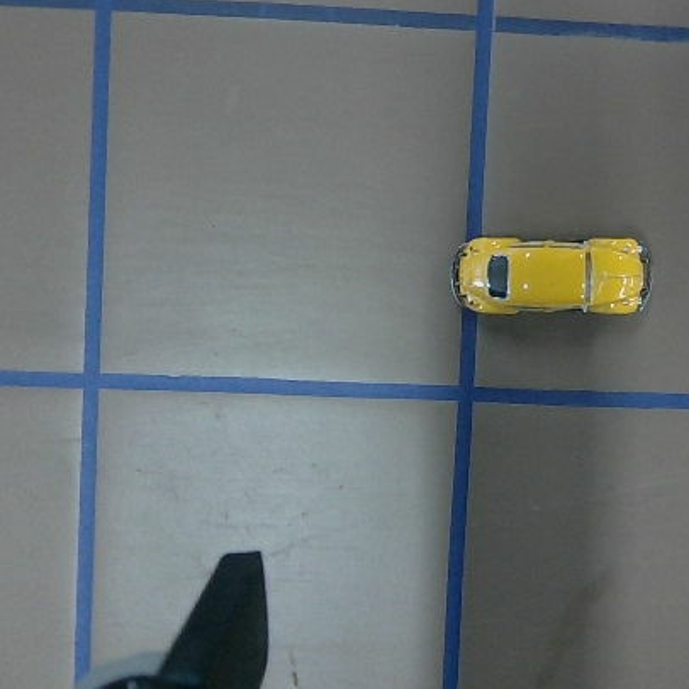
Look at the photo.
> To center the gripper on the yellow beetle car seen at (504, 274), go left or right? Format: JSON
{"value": "right"}
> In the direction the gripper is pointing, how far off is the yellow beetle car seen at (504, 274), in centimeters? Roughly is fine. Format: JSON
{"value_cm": 32}
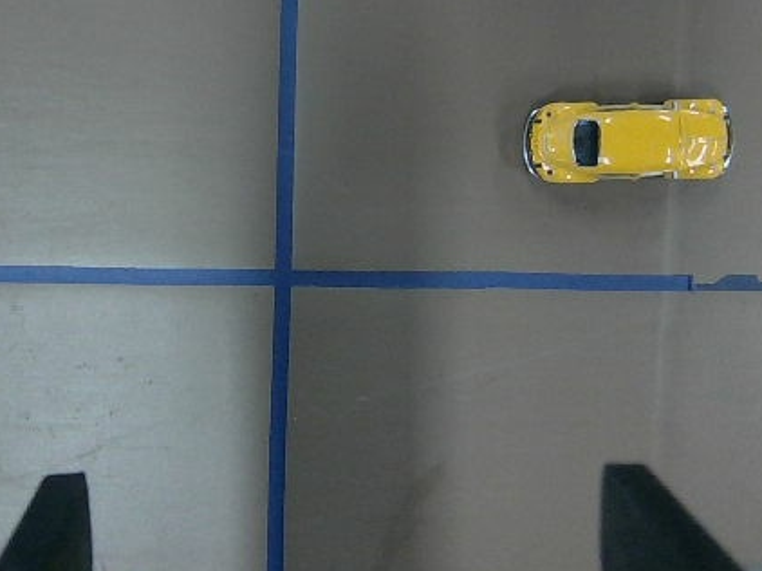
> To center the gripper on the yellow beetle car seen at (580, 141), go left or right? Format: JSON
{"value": "right"}
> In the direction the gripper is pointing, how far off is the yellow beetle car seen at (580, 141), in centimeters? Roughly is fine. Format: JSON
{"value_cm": 33}
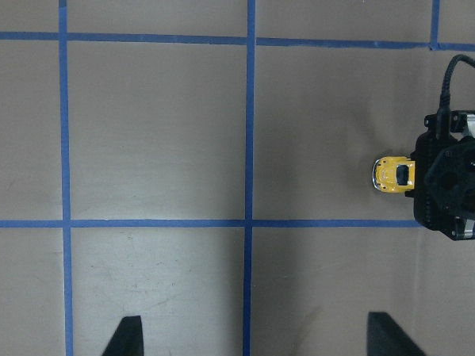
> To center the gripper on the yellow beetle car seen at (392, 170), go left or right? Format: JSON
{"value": "right"}
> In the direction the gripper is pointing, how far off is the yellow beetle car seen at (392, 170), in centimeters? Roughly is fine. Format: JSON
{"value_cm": 30}
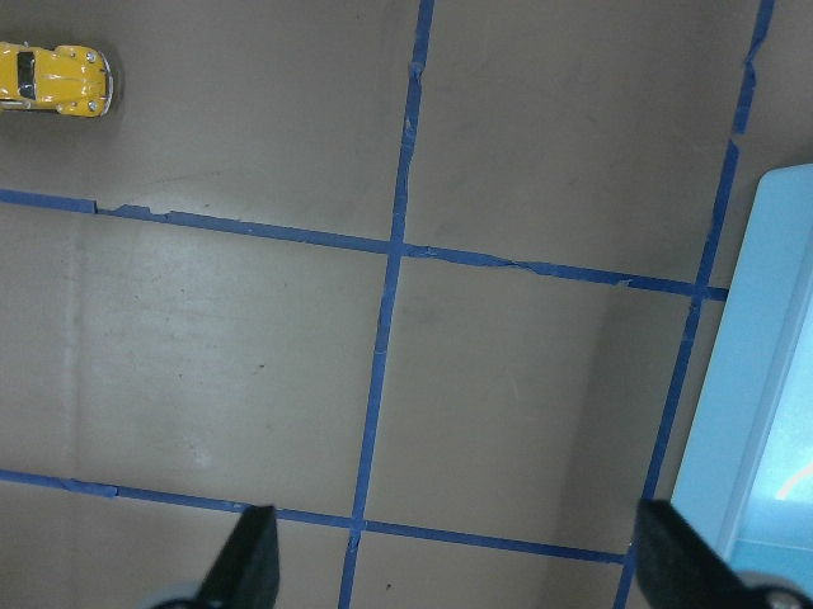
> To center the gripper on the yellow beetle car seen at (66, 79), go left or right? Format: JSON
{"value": "left"}
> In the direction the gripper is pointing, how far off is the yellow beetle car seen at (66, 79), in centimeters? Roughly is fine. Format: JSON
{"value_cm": 27}
